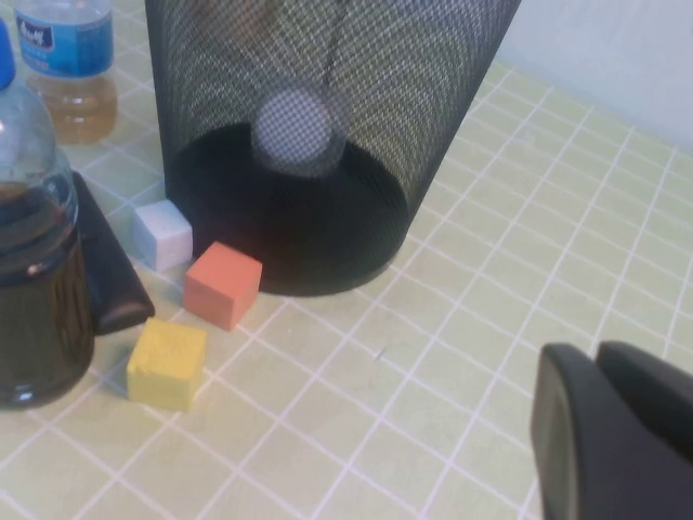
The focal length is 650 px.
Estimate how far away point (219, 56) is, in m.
0.356
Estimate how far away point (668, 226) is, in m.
0.613
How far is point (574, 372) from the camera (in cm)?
10.3
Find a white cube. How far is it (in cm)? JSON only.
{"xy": [162, 233], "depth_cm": 43.4}
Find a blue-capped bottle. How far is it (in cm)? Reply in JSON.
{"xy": [66, 35], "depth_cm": 45.0}
